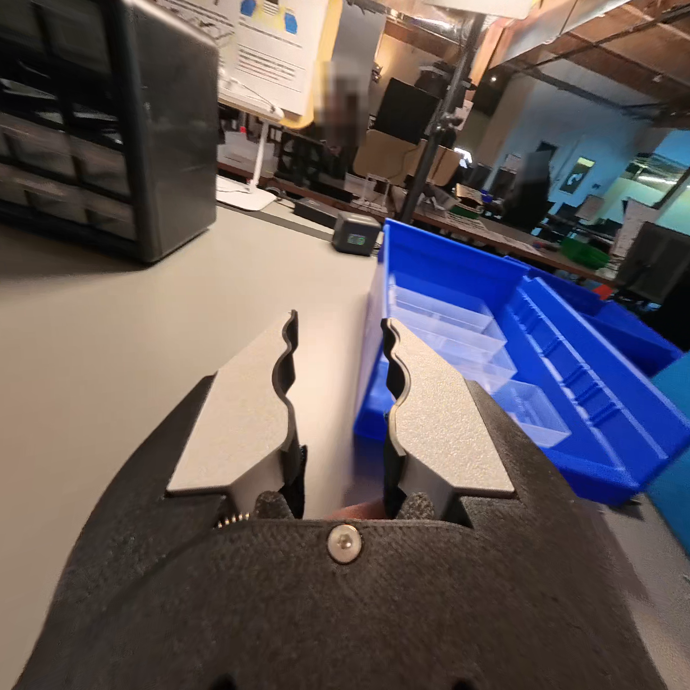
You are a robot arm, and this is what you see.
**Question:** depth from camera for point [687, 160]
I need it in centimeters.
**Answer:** 474 centimeters

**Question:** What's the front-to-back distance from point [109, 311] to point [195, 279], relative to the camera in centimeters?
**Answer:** 7 centimeters

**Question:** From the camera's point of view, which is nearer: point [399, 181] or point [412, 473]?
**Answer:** point [412, 473]

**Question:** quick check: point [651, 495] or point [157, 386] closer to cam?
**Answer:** point [157, 386]

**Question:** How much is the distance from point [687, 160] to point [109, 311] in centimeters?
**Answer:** 793 centimeters

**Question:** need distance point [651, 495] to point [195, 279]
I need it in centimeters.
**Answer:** 69 centimeters

